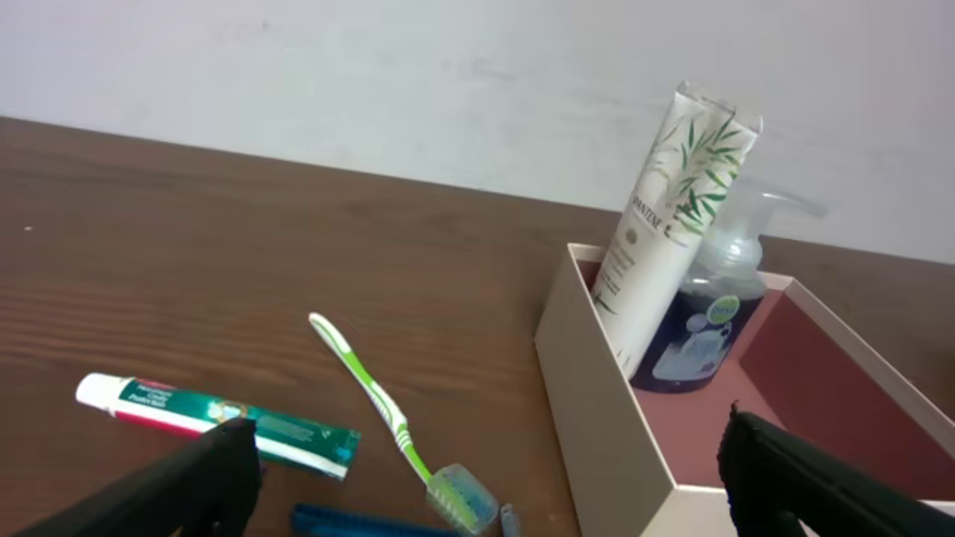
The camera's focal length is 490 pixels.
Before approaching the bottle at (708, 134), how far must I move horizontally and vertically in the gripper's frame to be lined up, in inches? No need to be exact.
right by 5; up by 1
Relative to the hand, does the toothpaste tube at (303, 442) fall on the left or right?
left
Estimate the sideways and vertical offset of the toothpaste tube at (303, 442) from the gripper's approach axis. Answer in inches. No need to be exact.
left by 4; down by 5
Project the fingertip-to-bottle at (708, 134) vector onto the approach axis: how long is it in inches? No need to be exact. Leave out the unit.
7
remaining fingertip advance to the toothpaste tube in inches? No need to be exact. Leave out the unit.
5
